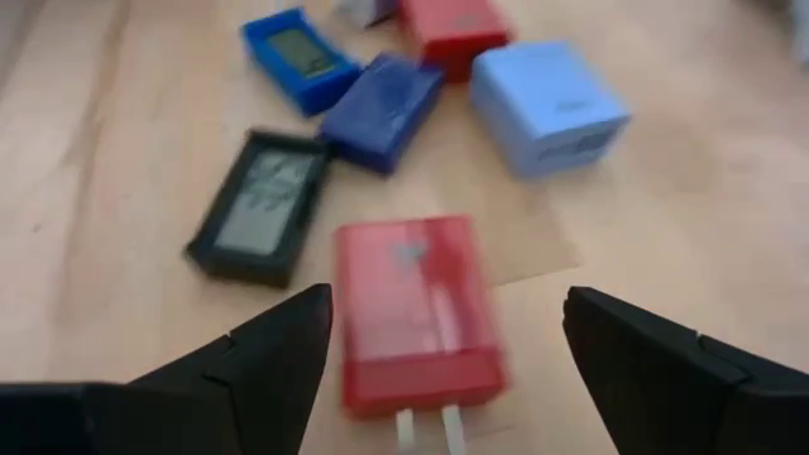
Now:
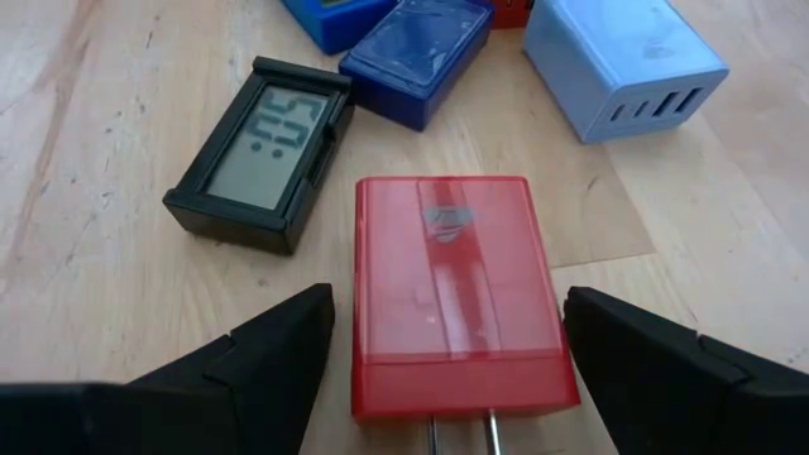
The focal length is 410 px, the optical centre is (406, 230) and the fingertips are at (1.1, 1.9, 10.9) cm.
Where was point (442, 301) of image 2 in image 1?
[408, 315]
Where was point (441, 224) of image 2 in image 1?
[403, 257]
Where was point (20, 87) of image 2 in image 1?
[50, 164]
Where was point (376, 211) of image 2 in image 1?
[351, 251]
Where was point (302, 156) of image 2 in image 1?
[291, 208]
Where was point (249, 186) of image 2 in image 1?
[249, 236]
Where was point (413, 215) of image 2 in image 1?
[381, 252]
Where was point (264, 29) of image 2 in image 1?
[254, 98]
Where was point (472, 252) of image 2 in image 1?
[428, 277]
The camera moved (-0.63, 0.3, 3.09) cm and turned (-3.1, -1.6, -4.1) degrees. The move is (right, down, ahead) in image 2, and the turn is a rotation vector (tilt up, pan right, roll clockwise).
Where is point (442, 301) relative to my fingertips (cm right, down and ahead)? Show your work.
Match in image 1: (408, 315)
Lens distortion: small
With the camera's turn undone = (408, 315) rotated by (3.1, 1.6, 4.1) degrees = (414, 292)
Disparity in x = 414 - 442 = -28 px
Pixels from centre = 414 - 406 = 8 px
Depth = (focal length × move right - pixels from centre × move ahead) / disparity = (410 × (-0.63) - 8 × 3.09) / (-28) = (-258.3 - 24.72) / (-28) = -283.02 / (-28) = 10.1 cm
Right of the camera = (x - centre x) × depth / focal length = (442 - 406) × 10.1 / 410 = 0.9 cm
Down from the camera = (y - centre y) × depth / focal length = (301 - 230) × 10.1 / 410 = 1.7 cm
From the fingertips = (right, down, depth) - fingertips = (0.9, 1.7, 10.1) - (1.1, 1.9, 10.9) = (-0.2, -0.2, -0.8) cm
Between the fingers? yes
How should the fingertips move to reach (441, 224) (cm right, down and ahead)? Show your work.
Match in image 1: (403, 257)
Lens distortion: small
With the camera's turn undone = (403, 257) rotated by (3.1, 1.6, 4.1) degrees = (413, 235)
Disparity in x = 413 - 441 = -28 px
Pixels from centre = 413 - 406 = 7 px
Depth = (focal length × move right - pixels from centre × move ahead) / disparity = (410 × (-0.63) - 7 × 3.09) / (-28) = (-258.3 - 21.63) / (-28) = -279.93 / (-28) = 10.0 cm
Right of the camera = (x - centre x) × depth / focal length = (441 - 406) × 10.0 / 410 = 0.9 cm
Down from the camera = (y - centre y) × depth / focal length = (224 - 230) × 10.0 / 410 = -0.1 cm
From the fingertips = (right, down, depth) - fingertips = (0.9, -0.1, 10.0) - (1.1, 1.9, 10.9) = (-0.2, -2.0, -0.9) cm
Between the fingers? no
